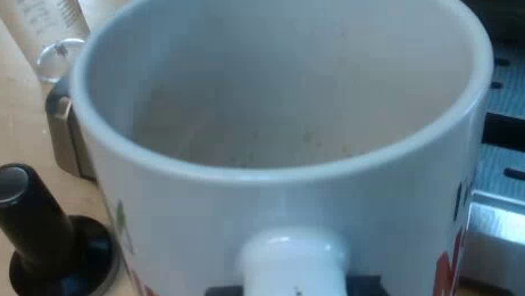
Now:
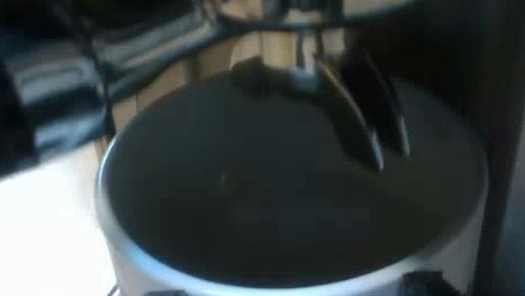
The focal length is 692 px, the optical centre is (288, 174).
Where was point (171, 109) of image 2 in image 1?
out of view
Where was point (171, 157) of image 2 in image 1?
out of view
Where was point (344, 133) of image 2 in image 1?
out of view
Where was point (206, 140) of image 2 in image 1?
out of view
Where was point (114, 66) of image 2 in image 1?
out of view
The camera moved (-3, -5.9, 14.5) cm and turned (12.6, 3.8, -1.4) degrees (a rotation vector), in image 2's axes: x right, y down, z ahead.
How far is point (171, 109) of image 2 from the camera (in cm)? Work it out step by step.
Match in image 1: out of view, so can't triangulate
Depth ≈ 17.7 cm
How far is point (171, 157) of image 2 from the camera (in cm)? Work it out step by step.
Match in image 1: out of view, so can't triangulate
Depth ≈ 16.9 cm
